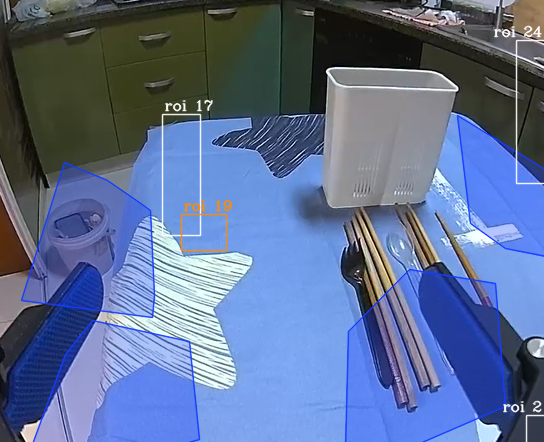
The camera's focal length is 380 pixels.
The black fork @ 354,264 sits 388 millimeters from the camera.
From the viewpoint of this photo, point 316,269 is 388 millimeters away.
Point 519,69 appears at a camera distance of 773 millimeters.
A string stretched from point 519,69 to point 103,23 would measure 1513 millimeters.
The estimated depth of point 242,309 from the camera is 348 millimeters.
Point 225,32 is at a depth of 1598 millimeters.
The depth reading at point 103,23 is 1312 millimeters.
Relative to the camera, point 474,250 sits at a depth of 403 millimeters.
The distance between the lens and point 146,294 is 356 millimeters.
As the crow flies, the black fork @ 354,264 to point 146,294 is 209 millimeters.
